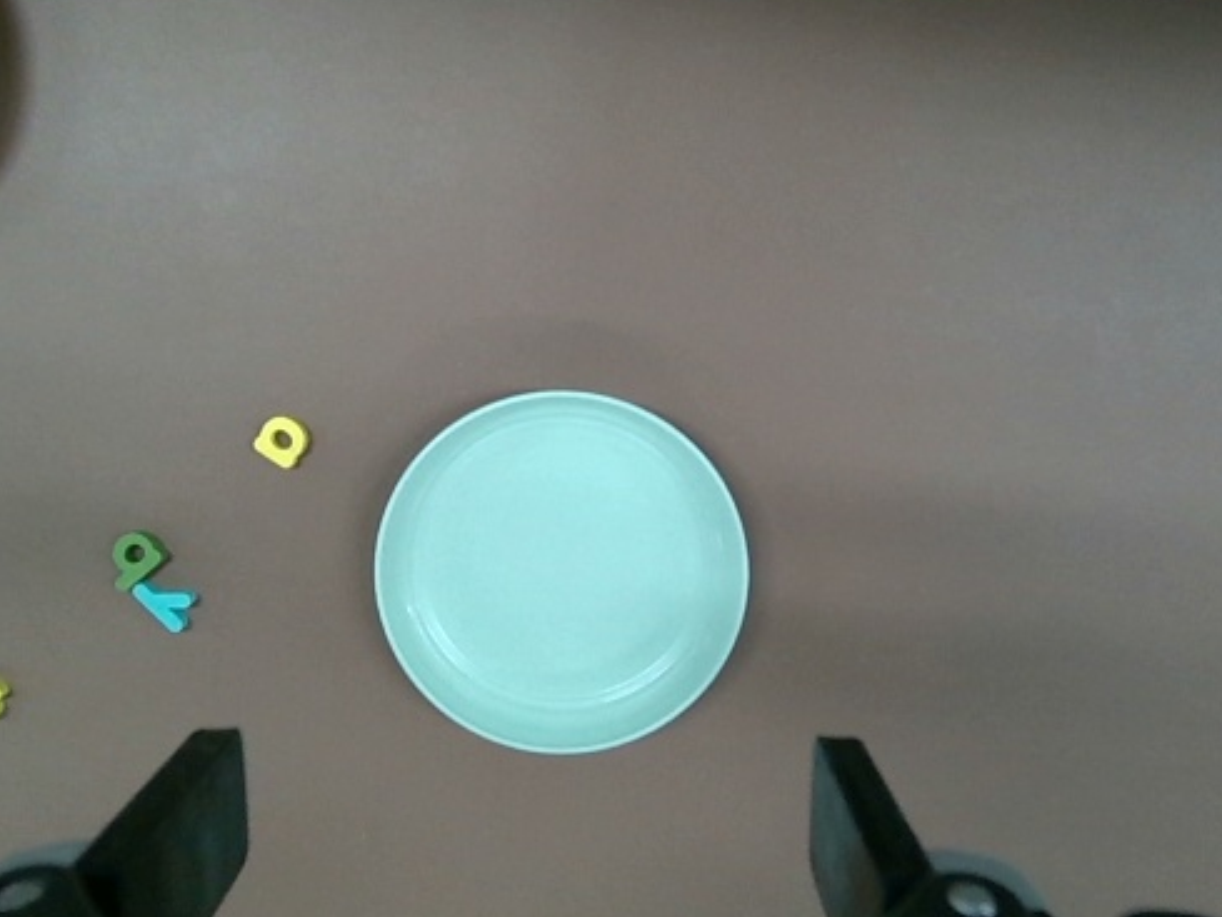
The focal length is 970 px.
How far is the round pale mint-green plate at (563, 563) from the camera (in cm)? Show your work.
True size: about 20.1 cm
Edge pixels: (376, 573), (748, 573)
Apparent size = 748 - 376 = 372 px
Distance from the camera = focal length * true size / apparent size = 970 * 20.1 / 372 = 52.4 cm
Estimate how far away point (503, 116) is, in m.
0.513
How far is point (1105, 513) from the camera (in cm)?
53.6
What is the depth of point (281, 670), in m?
0.550
